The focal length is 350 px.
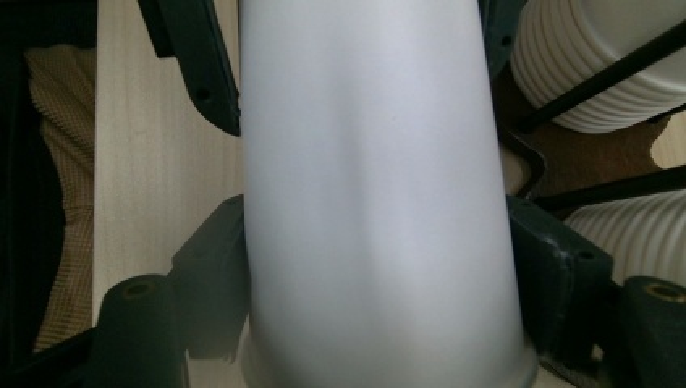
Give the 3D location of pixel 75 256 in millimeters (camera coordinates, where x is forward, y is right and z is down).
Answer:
(210, -161, 38)

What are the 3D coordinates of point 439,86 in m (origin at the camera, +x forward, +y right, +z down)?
(0.058, 0.016, -0.018)

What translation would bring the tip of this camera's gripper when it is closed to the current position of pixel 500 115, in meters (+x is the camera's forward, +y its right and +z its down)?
(0.049, 0.064, -0.042)

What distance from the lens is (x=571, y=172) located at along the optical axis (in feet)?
0.520

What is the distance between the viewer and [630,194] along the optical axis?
109 millimetres

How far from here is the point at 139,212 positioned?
0.153 m

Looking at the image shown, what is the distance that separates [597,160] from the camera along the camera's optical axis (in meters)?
0.160

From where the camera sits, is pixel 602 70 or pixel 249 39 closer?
pixel 249 39

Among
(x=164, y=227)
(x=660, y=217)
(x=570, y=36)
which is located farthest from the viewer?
(x=164, y=227)

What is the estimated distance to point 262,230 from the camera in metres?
0.061

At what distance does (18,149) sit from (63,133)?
4.3cm

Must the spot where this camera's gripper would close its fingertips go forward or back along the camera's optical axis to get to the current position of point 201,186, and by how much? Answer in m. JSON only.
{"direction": "forward", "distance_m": 0.044}

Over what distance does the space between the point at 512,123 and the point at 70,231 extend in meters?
0.255

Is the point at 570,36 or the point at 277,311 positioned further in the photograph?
the point at 570,36

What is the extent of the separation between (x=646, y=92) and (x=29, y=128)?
0.321 m

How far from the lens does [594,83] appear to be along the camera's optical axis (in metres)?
0.119

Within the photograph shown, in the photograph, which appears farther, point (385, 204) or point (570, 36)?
point (570, 36)

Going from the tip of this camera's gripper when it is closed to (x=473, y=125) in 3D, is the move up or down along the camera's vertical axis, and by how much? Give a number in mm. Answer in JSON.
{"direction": "up", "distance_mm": 18}

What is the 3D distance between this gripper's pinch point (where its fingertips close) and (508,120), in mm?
92

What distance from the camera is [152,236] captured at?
0.151m

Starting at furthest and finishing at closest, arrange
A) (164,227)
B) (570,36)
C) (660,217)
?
(164,227)
(570,36)
(660,217)

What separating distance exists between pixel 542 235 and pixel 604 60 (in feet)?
0.318

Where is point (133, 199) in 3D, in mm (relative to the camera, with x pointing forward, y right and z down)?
(153, -92, 3)

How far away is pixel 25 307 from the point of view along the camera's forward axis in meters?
0.190

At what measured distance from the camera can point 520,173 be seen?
16.8 centimetres

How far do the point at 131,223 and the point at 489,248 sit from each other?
0.486 feet
